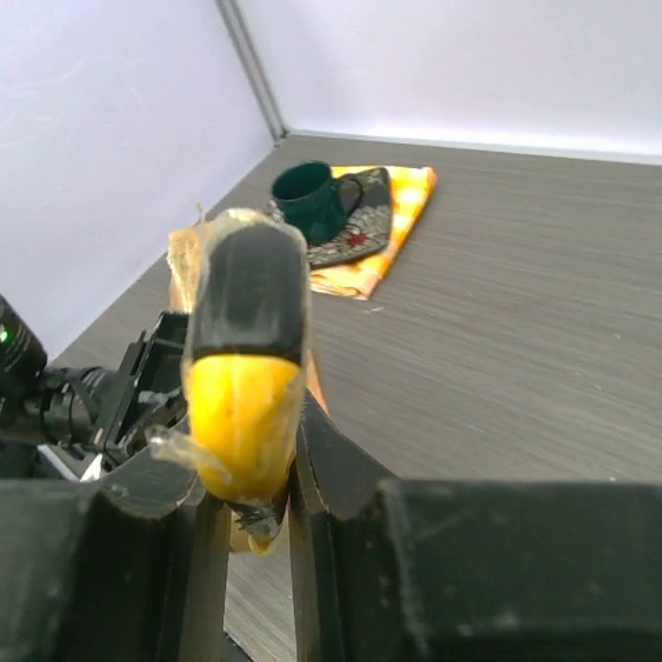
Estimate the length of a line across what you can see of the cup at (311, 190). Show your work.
Actual span: about 10.7 cm
Edge pixels: (289, 170), (345, 222)
Span in pixels = sqrt((345 - 289)^2 + (222 - 170)^2) = 76 px
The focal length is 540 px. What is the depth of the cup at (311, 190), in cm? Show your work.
Depth = focal length * actual span / span in pixels = 540 * 10.7 / 76 = 76.0 cm
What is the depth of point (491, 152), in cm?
77.4
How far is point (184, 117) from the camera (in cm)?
95.9
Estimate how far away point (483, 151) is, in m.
0.78
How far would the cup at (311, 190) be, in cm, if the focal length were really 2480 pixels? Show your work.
Depth = focal length * actual span / span in pixels = 2480 * 10.7 / 76 = 349.2 cm
